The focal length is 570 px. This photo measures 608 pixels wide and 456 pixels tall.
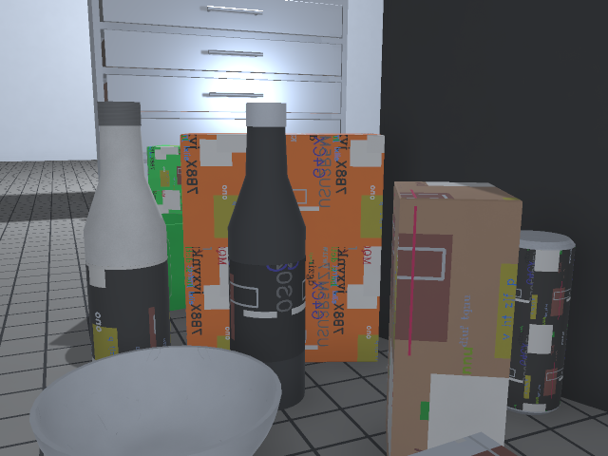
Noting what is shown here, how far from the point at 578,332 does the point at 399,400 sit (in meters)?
0.20

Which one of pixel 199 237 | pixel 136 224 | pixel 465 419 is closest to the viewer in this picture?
pixel 465 419

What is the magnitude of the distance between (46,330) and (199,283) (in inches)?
8.31

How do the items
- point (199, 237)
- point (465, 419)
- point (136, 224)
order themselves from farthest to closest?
point (199, 237) → point (136, 224) → point (465, 419)

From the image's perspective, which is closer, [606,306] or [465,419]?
[465,419]

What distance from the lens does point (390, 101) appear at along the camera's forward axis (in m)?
0.54

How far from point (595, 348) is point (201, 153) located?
350 millimetres

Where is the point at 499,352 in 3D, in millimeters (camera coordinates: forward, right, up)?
(306, 105, -67)

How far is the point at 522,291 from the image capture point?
41.4 cm

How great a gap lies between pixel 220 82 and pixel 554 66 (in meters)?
1.27

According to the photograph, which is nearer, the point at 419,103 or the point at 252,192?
the point at 252,192

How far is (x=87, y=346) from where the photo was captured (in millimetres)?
557

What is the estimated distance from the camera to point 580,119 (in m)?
0.42

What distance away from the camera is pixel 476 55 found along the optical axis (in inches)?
18.60

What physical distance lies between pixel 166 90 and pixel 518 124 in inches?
49.11

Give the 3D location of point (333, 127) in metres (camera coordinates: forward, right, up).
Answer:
(1.756, 0.092, 0.310)

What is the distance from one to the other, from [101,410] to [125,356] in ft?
0.13

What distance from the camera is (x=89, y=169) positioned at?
2.53m

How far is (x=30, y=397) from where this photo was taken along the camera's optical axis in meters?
0.45

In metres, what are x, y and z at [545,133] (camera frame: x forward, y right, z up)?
(0.441, 0.188, 0.073)

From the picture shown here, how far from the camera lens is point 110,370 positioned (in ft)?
1.33

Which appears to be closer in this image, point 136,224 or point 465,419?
point 465,419

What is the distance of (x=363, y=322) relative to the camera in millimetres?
517
